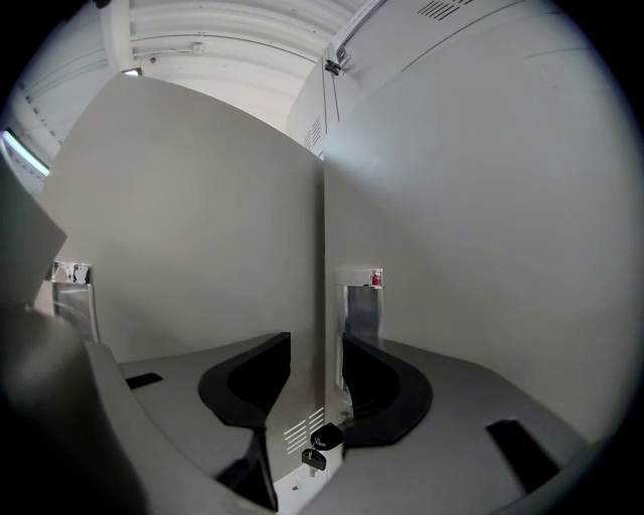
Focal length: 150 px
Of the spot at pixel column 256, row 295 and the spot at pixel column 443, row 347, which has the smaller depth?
Looking at the spot at pixel column 256, row 295 and the spot at pixel column 443, row 347, the camera sits closer to the spot at pixel column 443, row 347.

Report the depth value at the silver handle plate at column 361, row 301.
In this image, the depth of the silver handle plate at column 361, row 301 is roughly 10.6 centimeters.

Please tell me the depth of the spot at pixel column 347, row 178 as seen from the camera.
Along the camera's viewing axis, the spot at pixel column 347, row 178 is 11.9 centimeters out.

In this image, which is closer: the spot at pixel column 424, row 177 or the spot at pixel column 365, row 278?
In the depth comparison of the spot at pixel column 424, row 177 and the spot at pixel column 365, row 278, the closer one is the spot at pixel column 424, row 177.

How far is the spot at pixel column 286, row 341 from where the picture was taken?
The distance from the camera to the spot at pixel column 286, row 341 is 9.9 centimeters.

